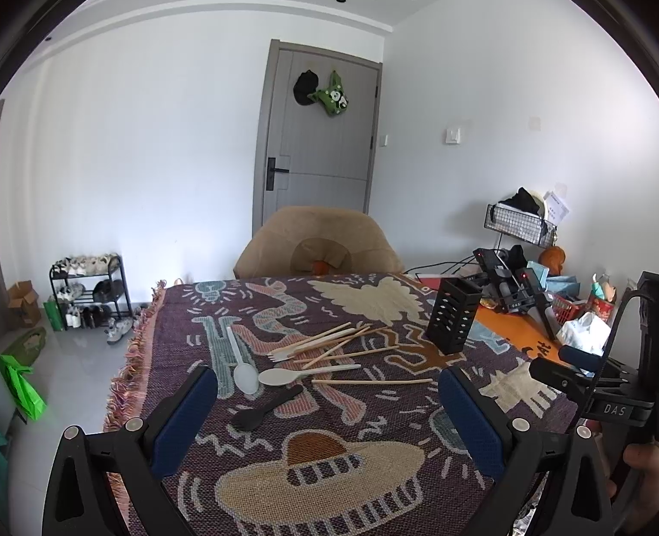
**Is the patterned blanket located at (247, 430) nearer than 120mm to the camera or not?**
no

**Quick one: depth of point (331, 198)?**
Depth: 1905mm.

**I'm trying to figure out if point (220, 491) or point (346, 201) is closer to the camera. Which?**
Point (220, 491).

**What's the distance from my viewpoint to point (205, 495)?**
The depth is 158mm.

